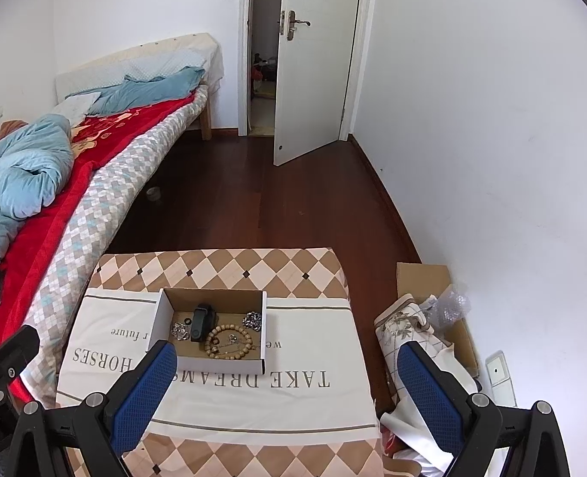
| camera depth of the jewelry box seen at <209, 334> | 42 cm. |
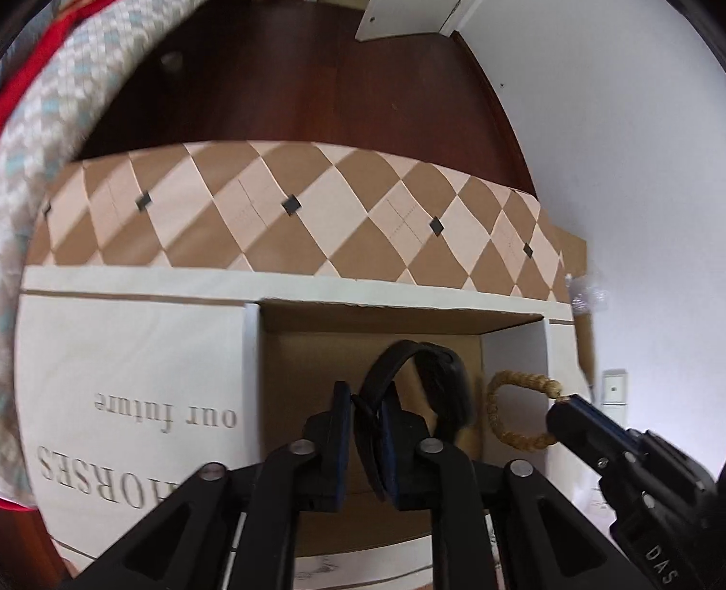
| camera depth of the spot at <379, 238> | 22 cm. |
